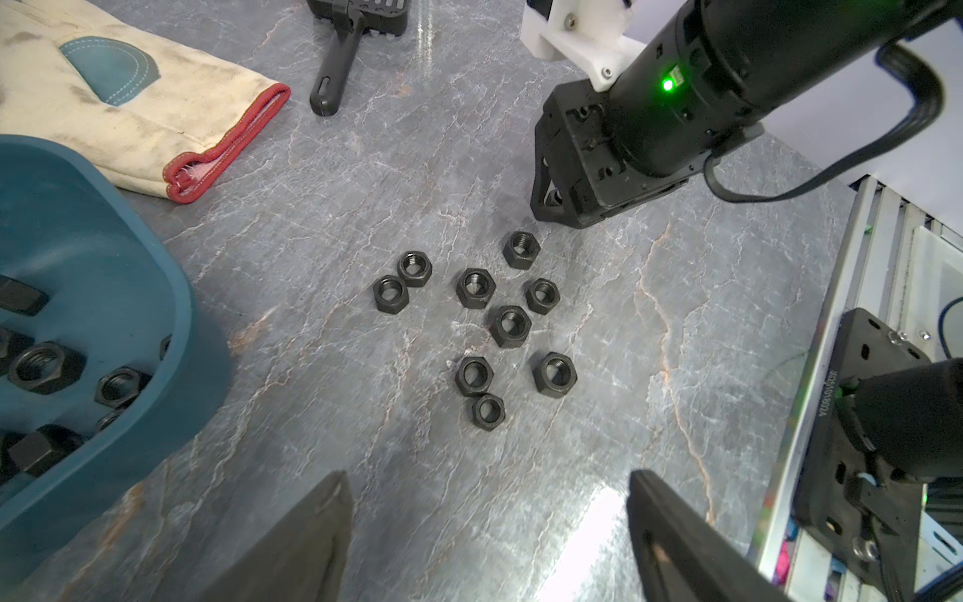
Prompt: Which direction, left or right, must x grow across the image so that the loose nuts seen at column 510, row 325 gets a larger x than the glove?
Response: right

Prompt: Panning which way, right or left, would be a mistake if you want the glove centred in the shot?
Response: right

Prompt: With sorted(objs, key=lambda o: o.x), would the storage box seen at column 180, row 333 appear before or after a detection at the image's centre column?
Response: before

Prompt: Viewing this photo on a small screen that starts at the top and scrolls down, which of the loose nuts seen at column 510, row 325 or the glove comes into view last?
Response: the loose nuts

